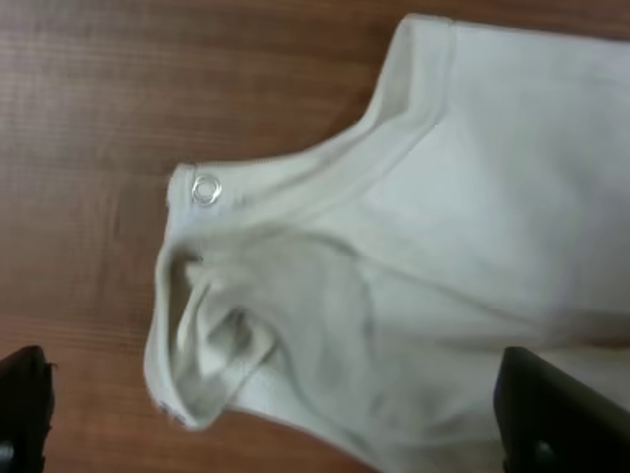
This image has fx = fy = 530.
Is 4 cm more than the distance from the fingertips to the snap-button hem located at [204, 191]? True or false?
false
